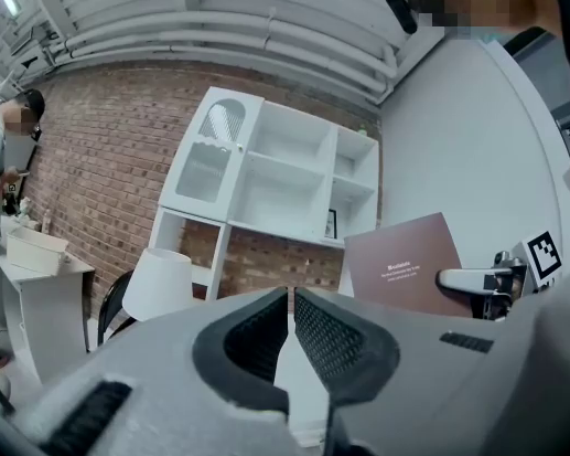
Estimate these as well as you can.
Of the pair the spot at pixel (178, 225) and the spot at pixel (222, 278), the one farther out is the spot at pixel (222, 278).
The estimated depth of the spot at pixel (226, 142) from the camera is 25.2 in.
From the lens, the spot at pixel (426, 272) is about 7.4 in away.
How much farther the spot at pixel (343, 160) is than the spot at pixel (362, 223) from the camera: 6.9 in.
